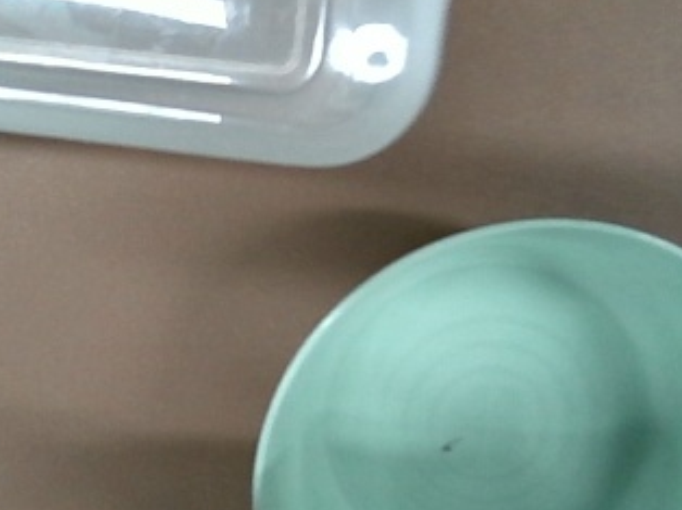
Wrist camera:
Query: Pixel x=450, y=77 closer than 40 cm to the lens?
A) Yes B) No
Result: A
Query: does pixel x=322, y=205 exceed 30 cm in distance from the camera
A) No B) Yes
Result: A
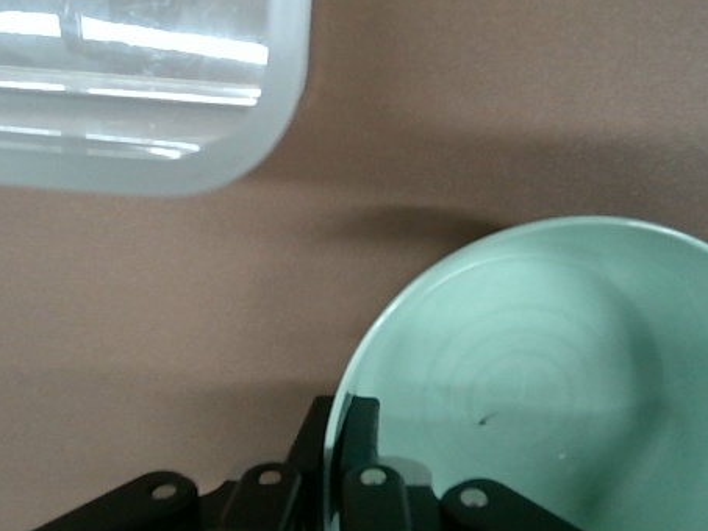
Query: Pixel x=108, y=74 closer than 30 cm to the lens?
A) Yes B) No
Result: A
Query: does pixel x=350, y=328 exceed 30 cm in distance from the camera
A) No B) Yes
Result: A
